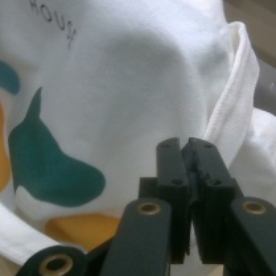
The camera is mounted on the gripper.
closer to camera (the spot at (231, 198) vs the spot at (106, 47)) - the spot at (231, 198)
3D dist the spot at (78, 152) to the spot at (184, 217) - 108 mm
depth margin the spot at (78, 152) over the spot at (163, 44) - 38 mm
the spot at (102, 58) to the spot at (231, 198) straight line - 102 mm
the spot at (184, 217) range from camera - 77 mm
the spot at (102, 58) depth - 148 mm
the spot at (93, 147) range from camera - 168 mm
